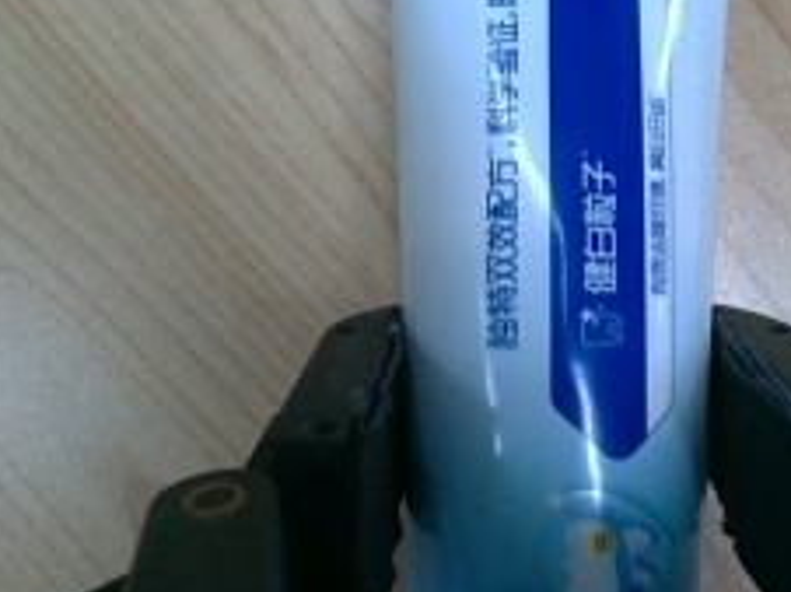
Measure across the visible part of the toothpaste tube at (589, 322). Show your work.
Real span ≈ 3.3 cm
Opposite edges: (407, 322), (708, 322)
Apparent span = 708 − 407 = 301 px
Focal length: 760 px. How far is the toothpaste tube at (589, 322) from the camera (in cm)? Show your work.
Distance from the camera = focal length × real span ÷ apparent span = 760 × 3.3 ÷ 301 = 8.3 cm
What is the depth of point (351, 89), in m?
0.118
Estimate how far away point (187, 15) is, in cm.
11.8
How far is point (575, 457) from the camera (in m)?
0.078
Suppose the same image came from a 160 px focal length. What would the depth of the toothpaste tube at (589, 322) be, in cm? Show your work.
Distance from the camera = focal length × real span ÷ apparent span = 160 × 3.3 ÷ 301 = 1.8 cm
